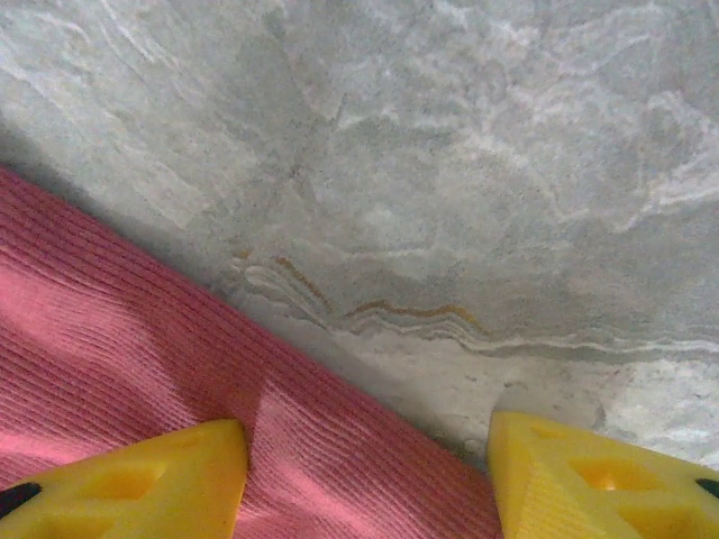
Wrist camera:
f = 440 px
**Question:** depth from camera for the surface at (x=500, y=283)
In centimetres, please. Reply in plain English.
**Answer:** Along the camera's viewing axis, the surface at (x=500, y=283) is 7.9cm out.

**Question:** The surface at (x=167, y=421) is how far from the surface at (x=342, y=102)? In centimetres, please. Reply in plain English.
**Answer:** The surface at (x=342, y=102) and the surface at (x=167, y=421) sit about 6.9cm from each other.

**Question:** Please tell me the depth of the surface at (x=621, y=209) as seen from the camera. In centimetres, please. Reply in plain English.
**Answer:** The surface at (x=621, y=209) sits 7.3cm from the camera.

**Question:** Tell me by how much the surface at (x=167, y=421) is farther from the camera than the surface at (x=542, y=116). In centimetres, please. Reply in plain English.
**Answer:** From the camera, the surface at (x=167, y=421) is more distant than the surface at (x=542, y=116) by 2.1cm.

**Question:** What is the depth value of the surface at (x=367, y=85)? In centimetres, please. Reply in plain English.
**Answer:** The range from the camera to the surface at (x=367, y=85) is 6.5cm.

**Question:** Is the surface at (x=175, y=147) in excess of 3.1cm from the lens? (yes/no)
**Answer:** yes

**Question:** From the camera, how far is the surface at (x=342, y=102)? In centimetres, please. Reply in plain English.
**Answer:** The camera's distance to the surface at (x=342, y=102) comes out to 6.6cm.

